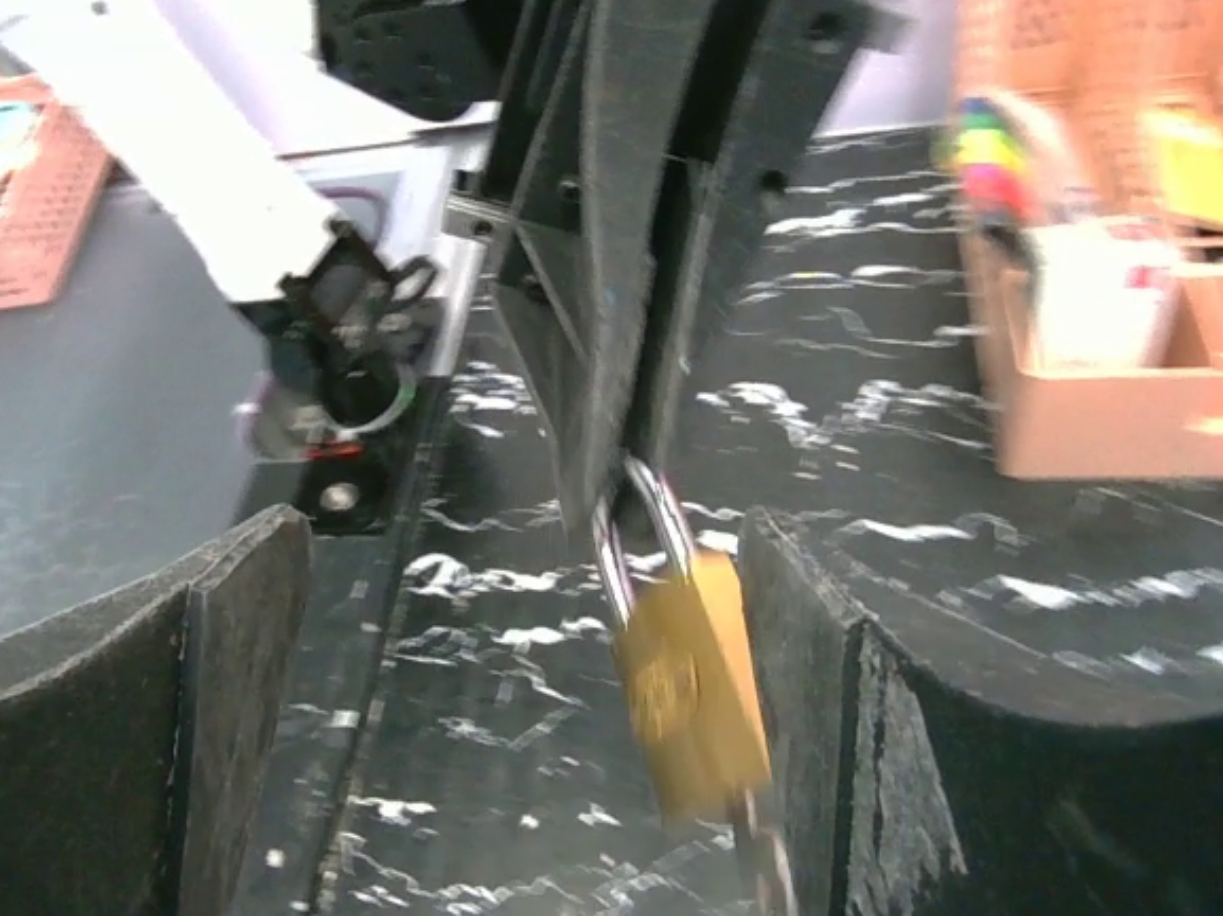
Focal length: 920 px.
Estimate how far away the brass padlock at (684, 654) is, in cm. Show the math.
Physical span: about 6.5 cm
Endpoints: (650, 470), (714, 816)
Span in the image = sqrt((714 - 650)^2 + (816 - 470)^2) = 352 px
Distance from the camera = focal length * physical span / span in the image = 920 * 6.5 / 352 = 17.0 cm
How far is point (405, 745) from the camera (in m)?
0.49
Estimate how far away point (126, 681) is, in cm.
8.7
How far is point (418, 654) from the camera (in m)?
0.52
